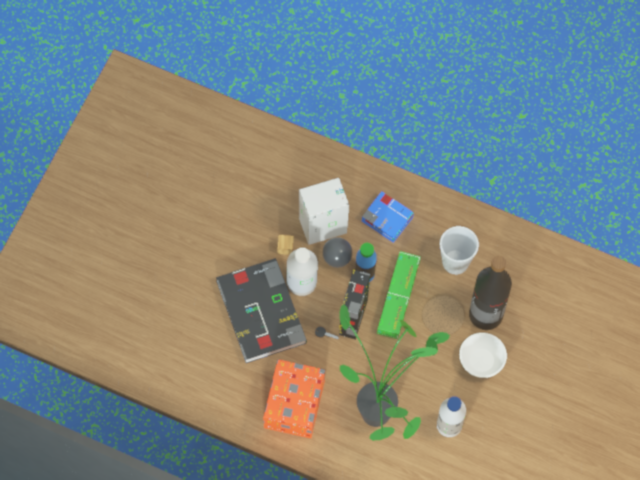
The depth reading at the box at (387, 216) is 15.1 feet.
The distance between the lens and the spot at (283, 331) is 14.7 feet.
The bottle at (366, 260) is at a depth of 14.6 feet.
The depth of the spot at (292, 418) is 14.3 feet.
